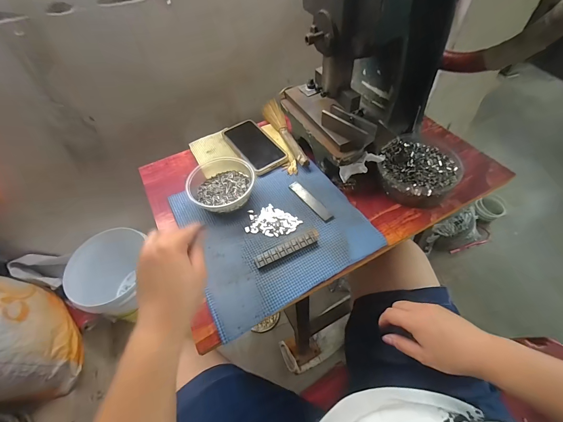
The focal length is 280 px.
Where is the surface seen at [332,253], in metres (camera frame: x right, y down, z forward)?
(0.078, 0.066, 0.423)

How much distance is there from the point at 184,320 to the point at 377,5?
1.334 feet

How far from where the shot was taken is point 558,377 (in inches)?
10.71

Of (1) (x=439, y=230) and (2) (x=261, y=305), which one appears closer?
(2) (x=261, y=305)

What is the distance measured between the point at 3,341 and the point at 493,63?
115.5 cm

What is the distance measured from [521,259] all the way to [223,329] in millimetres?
1464

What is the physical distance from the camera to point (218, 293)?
0.398 metres

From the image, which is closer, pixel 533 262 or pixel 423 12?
pixel 423 12

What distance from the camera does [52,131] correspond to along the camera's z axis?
66.0cm

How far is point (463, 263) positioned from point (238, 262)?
1.070m

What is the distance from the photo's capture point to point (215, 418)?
0.434m

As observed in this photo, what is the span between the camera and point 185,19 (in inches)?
22.85

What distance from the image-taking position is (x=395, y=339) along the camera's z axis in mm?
384

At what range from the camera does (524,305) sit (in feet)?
3.217

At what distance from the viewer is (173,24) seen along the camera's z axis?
0.578 metres

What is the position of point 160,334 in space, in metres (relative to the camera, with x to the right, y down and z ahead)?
(-0.112, 0.114, 0.256)

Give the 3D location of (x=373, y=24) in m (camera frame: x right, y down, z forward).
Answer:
(0.113, -0.230, 0.341)

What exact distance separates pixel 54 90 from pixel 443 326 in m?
0.838

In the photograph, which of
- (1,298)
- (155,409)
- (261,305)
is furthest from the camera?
(1,298)

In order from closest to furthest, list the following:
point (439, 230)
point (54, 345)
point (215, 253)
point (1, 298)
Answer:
point (215, 253)
point (1, 298)
point (54, 345)
point (439, 230)

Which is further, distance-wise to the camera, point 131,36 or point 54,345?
point 54,345

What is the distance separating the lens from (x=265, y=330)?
3.592 ft

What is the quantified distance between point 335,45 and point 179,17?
0.385m
